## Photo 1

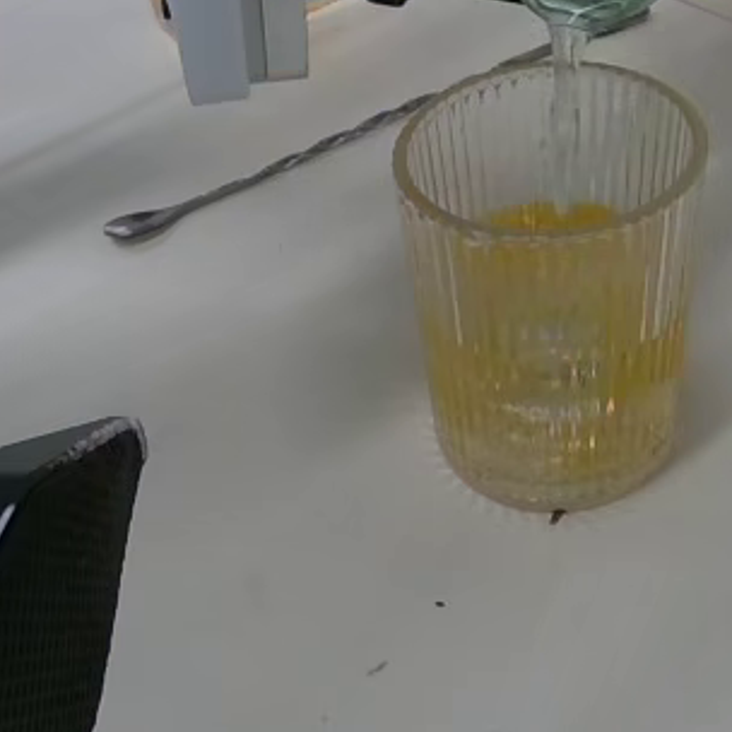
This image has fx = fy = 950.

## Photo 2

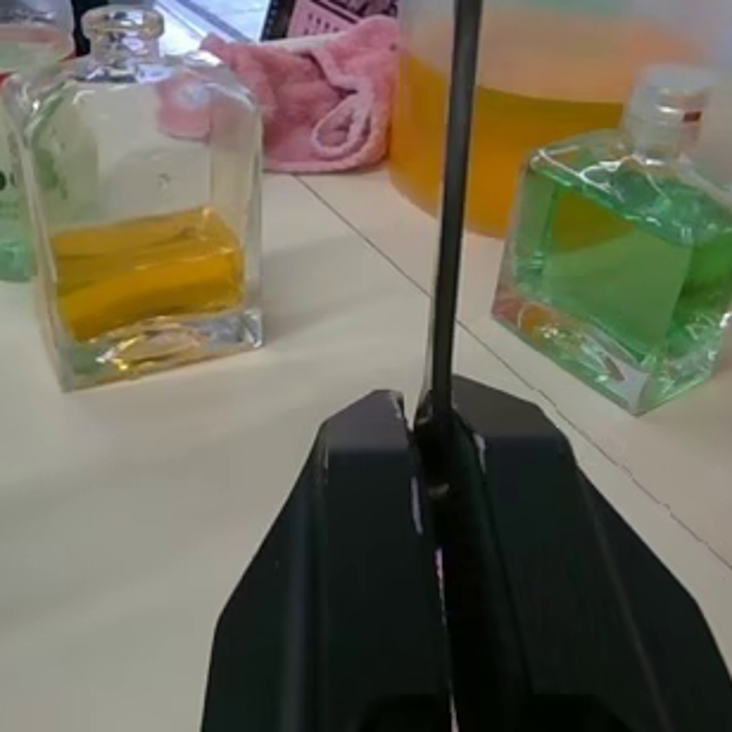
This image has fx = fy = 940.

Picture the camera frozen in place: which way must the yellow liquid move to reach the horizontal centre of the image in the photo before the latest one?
left
